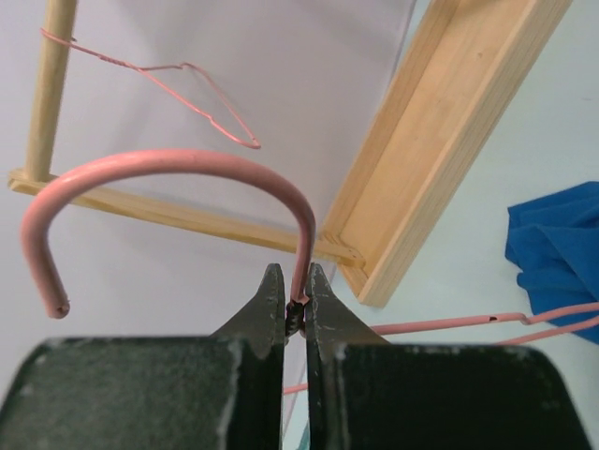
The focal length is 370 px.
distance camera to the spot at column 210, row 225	57.9cm
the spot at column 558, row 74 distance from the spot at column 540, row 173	13.1cm
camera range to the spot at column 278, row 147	74.7cm
